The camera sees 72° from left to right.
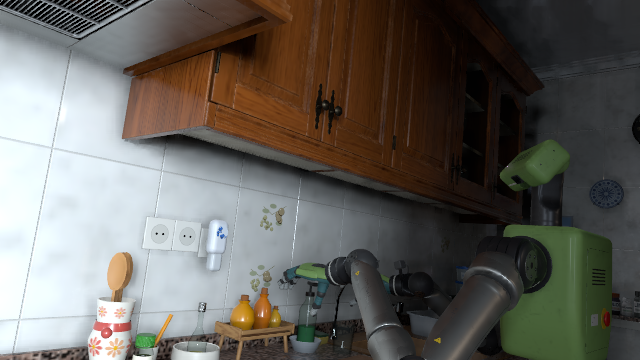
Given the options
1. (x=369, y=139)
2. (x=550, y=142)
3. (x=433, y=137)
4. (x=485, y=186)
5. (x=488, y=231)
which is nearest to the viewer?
(x=550, y=142)

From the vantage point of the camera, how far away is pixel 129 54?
1.010 metres

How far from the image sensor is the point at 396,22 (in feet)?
4.781

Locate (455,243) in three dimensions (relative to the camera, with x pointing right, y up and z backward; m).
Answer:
(0.789, -0.370, -2.589)

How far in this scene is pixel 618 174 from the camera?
2.696 meters

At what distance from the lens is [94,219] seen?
41.61 inches

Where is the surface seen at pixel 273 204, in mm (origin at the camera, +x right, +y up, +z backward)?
(-157, -82, -1496)

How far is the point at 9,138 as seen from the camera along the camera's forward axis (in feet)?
3.052

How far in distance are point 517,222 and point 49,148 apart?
216.9 cm

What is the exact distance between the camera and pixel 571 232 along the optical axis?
0.936 meters

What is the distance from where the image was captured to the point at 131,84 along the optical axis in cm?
112.2

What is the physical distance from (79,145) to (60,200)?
133mm

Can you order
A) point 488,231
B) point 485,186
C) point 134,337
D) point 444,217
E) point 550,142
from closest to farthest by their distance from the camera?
point 550,142 < point 134,337 < point 485,186 < point 444,217 < point 488,231

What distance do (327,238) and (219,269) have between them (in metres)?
0.539

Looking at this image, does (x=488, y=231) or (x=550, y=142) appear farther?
(x=488, y=231)

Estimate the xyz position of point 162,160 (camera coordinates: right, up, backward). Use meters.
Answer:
(-0.423, 0.052, -1.193)

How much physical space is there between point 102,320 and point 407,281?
805 mm

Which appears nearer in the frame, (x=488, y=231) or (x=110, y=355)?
(x=110, y=355)

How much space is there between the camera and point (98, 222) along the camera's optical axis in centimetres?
106.4

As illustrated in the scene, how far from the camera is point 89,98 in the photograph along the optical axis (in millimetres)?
1053

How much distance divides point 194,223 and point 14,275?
1.436ft

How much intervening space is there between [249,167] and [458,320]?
84.3 centimetres

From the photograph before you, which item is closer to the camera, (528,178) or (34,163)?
(34,163)
